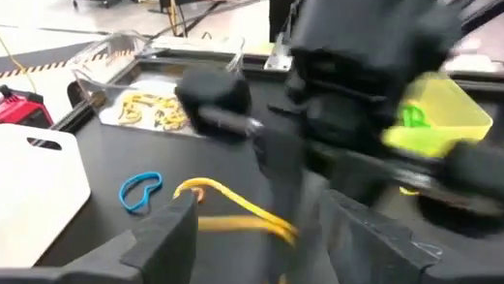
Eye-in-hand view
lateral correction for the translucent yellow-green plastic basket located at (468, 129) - Right
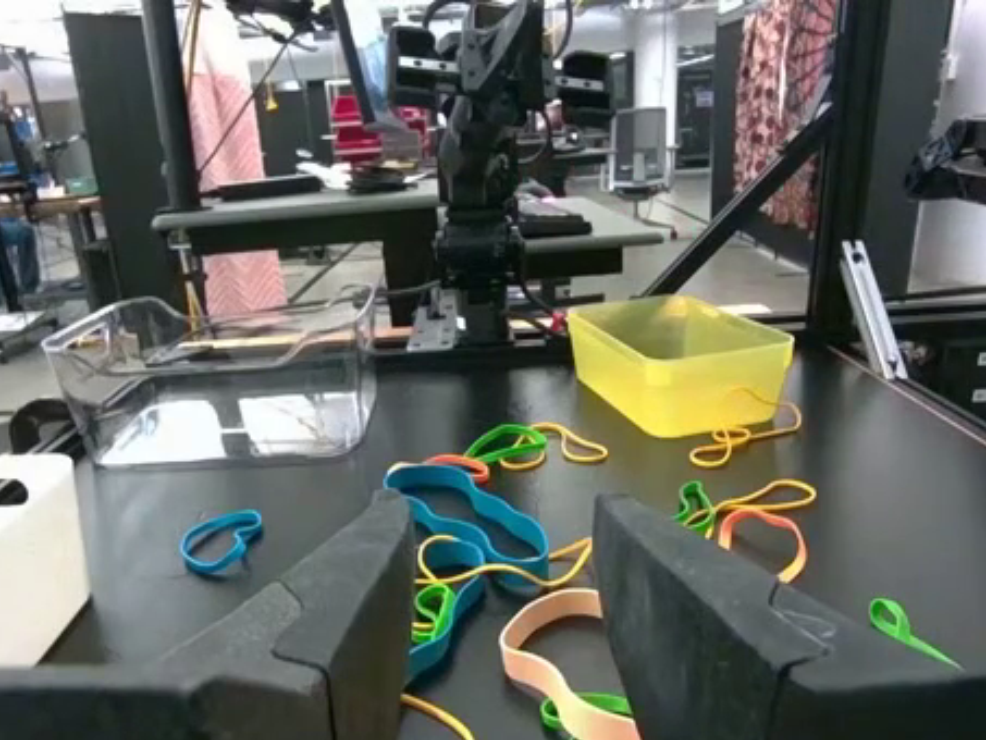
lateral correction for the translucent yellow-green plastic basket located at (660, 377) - Right
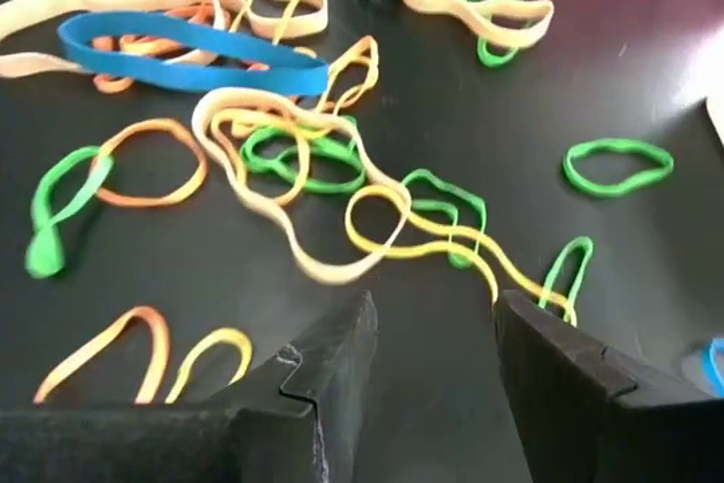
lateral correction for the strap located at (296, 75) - Left
